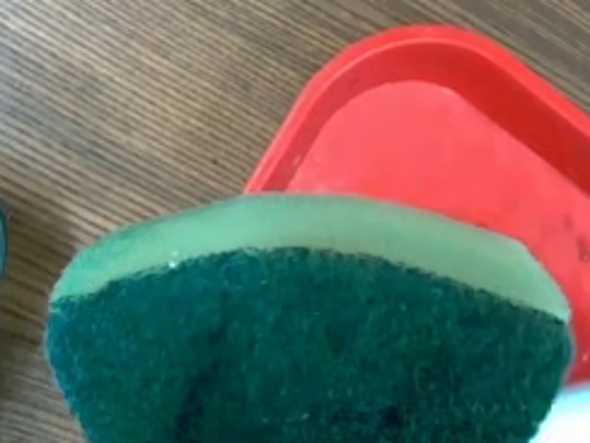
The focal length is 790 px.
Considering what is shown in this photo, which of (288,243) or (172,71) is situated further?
(172,71)

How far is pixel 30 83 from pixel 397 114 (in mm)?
107

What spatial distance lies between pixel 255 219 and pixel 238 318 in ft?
0.037

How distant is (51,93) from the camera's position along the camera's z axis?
0.725ft

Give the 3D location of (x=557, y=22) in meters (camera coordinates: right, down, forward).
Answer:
(0.086, -0.064, 0.260)

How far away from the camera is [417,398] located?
0.082 metres

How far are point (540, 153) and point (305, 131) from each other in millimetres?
82

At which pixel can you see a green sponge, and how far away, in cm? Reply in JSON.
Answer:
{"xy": [308, 378], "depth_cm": 8.0}

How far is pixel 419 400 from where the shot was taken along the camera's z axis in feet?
0.269

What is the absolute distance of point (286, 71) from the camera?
9.36 inches

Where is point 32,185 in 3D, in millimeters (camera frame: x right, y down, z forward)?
(-72, -10, 221)

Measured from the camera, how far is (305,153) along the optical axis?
23.7 cm

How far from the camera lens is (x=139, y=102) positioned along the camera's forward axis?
0.745 ft

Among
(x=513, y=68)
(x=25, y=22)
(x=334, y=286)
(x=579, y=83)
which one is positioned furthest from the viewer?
(x=579, y=83)

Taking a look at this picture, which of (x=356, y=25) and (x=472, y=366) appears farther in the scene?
(x=356, y=25)

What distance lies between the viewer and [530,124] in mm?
251

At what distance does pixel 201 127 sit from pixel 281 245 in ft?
0.519

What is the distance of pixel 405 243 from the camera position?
0.271ft
